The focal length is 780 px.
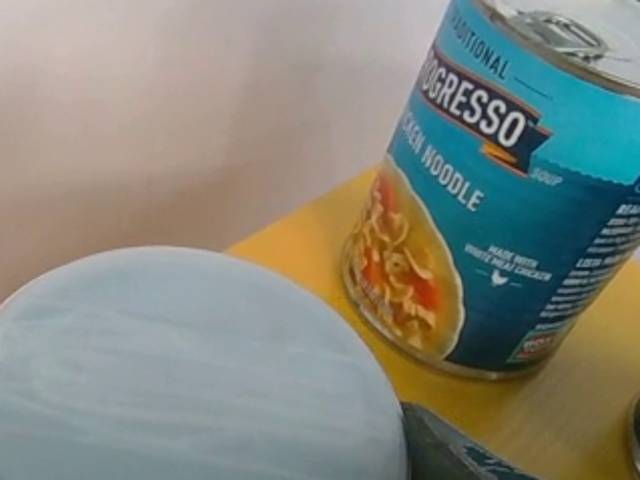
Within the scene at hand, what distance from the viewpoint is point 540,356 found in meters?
0.27

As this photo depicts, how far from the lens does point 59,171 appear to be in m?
0.41

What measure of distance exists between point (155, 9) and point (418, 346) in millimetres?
207

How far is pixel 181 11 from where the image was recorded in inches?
14.66

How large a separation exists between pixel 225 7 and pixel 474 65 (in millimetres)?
192

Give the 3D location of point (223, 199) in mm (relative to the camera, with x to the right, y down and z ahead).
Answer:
(-57, -23, 458)

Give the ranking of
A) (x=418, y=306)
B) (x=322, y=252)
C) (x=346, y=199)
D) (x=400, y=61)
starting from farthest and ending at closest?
1. (x=400, y=61)
2. (x=346, y=199)
3. (x=322, y=252)
4. (x=418, y=306)

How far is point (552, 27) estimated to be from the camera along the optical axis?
226 millimetres

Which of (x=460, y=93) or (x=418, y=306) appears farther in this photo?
(x=418, y=306)

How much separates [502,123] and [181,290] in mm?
112

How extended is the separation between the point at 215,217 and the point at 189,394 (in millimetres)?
346

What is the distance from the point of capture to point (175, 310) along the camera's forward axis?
0.446 feet

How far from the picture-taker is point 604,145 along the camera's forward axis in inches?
8.29

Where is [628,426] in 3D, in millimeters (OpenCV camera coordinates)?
(102, 63, 271)

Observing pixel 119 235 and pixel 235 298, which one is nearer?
pixel 235 298

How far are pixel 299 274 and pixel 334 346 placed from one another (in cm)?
14.8

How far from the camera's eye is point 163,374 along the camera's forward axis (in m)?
0.12

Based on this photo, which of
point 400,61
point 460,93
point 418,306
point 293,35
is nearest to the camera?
point 460,93

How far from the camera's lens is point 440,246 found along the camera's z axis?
0.24 metres

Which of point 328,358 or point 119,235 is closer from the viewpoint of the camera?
point 328,358

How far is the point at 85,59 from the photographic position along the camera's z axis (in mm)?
372

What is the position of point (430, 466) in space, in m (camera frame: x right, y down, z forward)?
(0.017, 0.035, 0.122)
